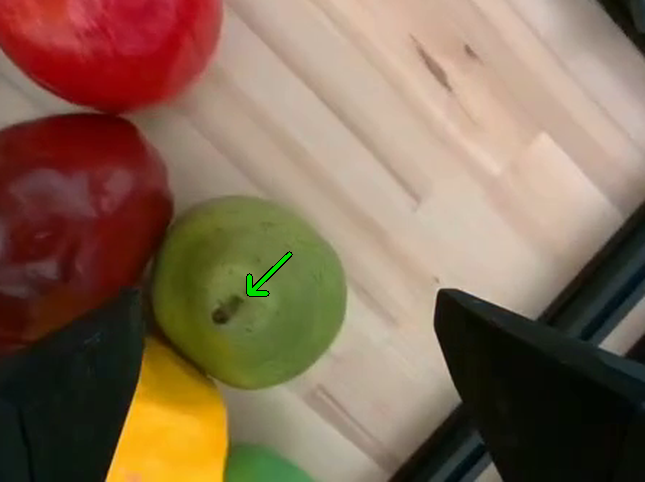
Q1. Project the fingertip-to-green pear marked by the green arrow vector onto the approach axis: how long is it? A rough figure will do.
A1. 0.03 metres

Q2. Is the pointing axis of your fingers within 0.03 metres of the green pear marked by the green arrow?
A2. yes

